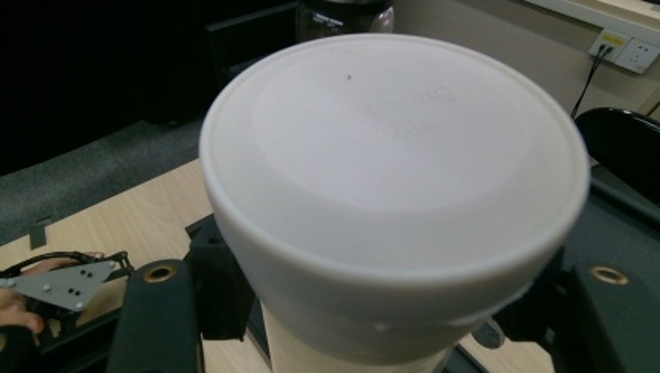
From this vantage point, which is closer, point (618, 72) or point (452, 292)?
point (452, 292)

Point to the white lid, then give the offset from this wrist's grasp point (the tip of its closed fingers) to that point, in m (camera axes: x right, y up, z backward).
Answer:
(389,170), offset (0.001, 0.009, 0.055)

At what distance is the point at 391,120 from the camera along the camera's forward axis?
0.065 meters

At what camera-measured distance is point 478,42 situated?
1.496 metres

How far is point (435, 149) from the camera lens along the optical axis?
6.0 cm

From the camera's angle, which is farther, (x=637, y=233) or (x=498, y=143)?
(x=637, y=233)

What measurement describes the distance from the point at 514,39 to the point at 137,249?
5.044 ft

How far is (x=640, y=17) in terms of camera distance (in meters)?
1.070

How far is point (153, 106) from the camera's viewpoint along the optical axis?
1.344 meters

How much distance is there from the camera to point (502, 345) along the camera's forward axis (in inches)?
17.52

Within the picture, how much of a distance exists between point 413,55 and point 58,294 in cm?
40.9

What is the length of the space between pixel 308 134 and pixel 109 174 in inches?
63.34

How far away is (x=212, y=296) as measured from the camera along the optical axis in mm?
75

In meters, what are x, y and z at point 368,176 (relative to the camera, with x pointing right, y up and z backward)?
(0.006, 0.002, -0.057)

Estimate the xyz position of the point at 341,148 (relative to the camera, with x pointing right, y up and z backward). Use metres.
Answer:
(0.002, 0.007, -0.060)

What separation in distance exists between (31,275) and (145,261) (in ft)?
0.555

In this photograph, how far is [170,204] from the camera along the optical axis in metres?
0.565

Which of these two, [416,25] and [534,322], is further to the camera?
[416,25]
